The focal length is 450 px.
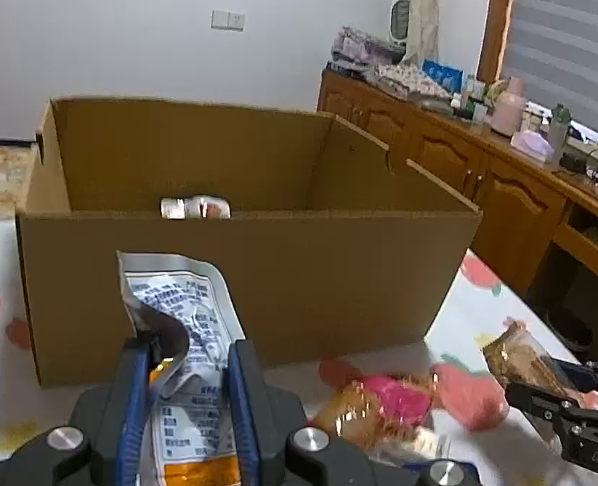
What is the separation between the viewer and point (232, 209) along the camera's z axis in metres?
0.48

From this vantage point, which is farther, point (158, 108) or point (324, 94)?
point (324, 94)

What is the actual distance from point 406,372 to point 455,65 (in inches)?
82.29

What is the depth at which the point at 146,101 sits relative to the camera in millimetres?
387

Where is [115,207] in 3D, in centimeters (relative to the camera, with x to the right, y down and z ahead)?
(-18.3, -3.6, 42.2)

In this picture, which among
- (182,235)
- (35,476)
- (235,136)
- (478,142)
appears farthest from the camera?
(478,142)

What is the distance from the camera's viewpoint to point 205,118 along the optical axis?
421 millimetres

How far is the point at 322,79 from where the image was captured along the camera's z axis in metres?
2.38

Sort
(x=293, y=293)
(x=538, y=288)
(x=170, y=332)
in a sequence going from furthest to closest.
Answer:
(x=538, y=288)
(x=293, y=293)
(x=170, y=332)

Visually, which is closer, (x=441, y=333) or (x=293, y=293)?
(x=293, y=293)

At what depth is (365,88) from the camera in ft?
6.77

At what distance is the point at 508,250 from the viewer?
1.46 m

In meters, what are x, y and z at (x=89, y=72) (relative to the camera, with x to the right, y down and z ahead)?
(-0.936, -0.805, 1.795)

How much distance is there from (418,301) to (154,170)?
0.28m

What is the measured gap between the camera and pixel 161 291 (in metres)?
0.12

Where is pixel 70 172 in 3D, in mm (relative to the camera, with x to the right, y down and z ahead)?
(-215, -69, 383)

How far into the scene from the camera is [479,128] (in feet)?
5.61

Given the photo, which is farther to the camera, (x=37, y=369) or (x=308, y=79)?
(x=308, y=79)

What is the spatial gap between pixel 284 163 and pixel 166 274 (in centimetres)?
36.7

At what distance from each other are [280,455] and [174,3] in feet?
7.10

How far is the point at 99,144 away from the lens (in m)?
0.38

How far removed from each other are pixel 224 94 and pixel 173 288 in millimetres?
2226

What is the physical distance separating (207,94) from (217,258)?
6.895 feet
